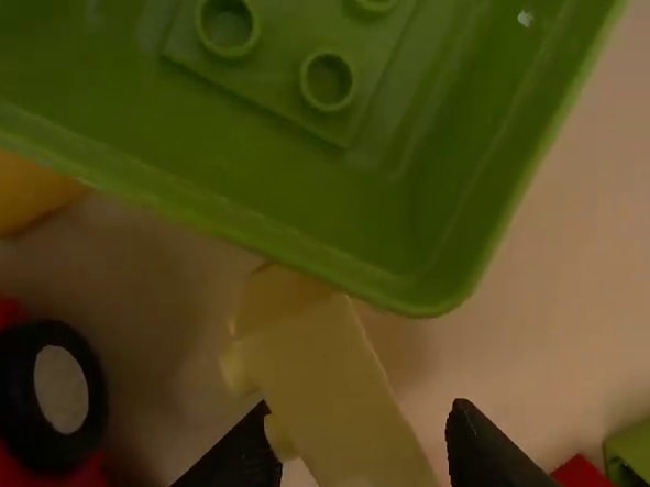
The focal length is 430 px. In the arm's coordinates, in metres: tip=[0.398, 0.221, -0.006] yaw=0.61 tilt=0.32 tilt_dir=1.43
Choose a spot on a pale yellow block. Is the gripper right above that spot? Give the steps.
Pale yellow block: at (329, 396)
Going straight down, the gripper lands at: (363, 423)
Offset right in the image: about -0.011 m
Offset up in the image: about 0.020 m
Image right, in the arm's axes = (cos(yaw), sin(yaw)) = (cos(0.61), sin(0.61)) = (0.820, 0.573)
Image up, in the arm's axes = (-sin(yaw), cos(yaw)) = (-0.573, 0.820)
Move = offset right * image right + offset up * image up = -0.011 * (0.820, 0.573) + 0.020 * (-0.573, 0.820) = (-0.020, 0.010) m
New position = tip + move = (0.398, 0.221) + (-0.020, 0.010) = (0.378, 0.231) m
Distance to move = sqrt((-0.020)^2 + 0.010^2) = 0.022 m
Lined up (within 0.02 m)? 0.022 >= 0.02, so no
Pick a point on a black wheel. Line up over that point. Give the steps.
Black wheel: at (59, 391)
Going straight down, the gripper lands at: (363, 423)
Offset right in the image: about -0.058 m
Offset up in the image: about 0.015 m
Image right, in the arm's axes = (cos(yaw), sin(yaw)) = (cos(0.61), sin(0.61)) = (0.820, 0.573)
Image up, in the arm's axes = (-sin(yaw), cos(yaw)) = (-0.573, 0.820)
Move = offset right * image right + offset up * image up = -0.058 * (0.820, 0.573) + 0.015 * (-0.573, 0.820) = (-0.056, -0.021) m
New position = tip + move = (0.398, 0.221) + (-0.056, -0.021) = (0.342, 0.200) m
Distance to move = sqrt((-0.056)^2 + (-0.021)^2) = 0.060 m
Lined up before moving (within 0.02 m)? 0.060 >= 0.02, so no
